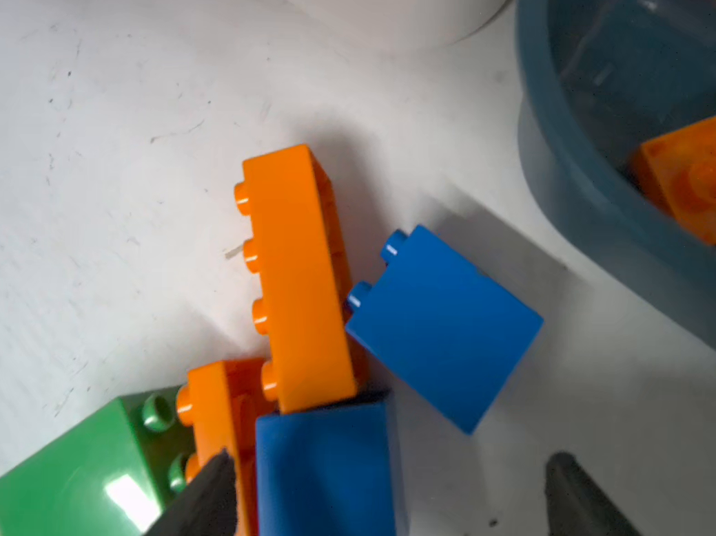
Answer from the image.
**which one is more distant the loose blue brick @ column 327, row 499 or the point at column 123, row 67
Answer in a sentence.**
I think the point at column 123, row 67.

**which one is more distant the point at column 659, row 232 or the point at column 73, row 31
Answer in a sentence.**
I think the point at column 73, row 31.

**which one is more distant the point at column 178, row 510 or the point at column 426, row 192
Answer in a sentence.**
I think the point at column 426, row 192.

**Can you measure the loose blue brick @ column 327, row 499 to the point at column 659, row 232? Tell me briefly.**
About 8.9 cm apart.

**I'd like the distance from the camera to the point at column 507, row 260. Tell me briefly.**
Estimated at 14.4 cm.

